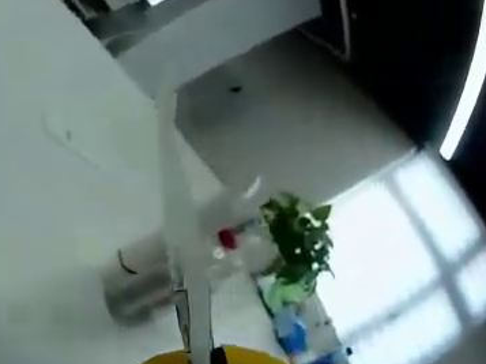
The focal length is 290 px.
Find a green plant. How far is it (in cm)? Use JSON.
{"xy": [296, 225], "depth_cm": 96.1}
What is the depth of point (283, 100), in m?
2.912
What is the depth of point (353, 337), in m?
1.991
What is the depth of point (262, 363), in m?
0.088
